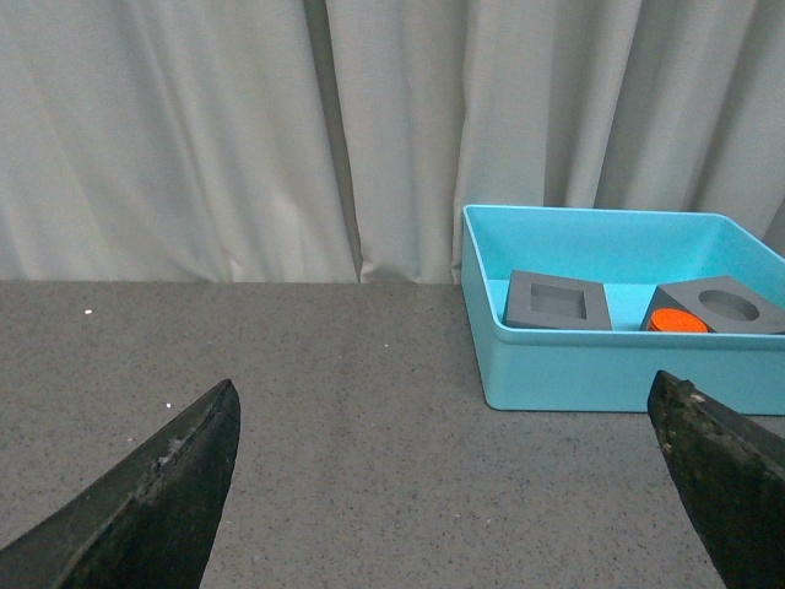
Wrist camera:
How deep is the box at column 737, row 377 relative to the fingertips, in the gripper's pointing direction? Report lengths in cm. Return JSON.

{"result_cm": 25.1}

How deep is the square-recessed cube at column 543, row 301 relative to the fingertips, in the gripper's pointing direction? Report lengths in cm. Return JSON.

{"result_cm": 33.0}

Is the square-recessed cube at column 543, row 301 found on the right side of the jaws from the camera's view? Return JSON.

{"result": true}

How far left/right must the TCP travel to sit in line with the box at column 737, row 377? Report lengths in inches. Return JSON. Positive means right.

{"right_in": 11.4}

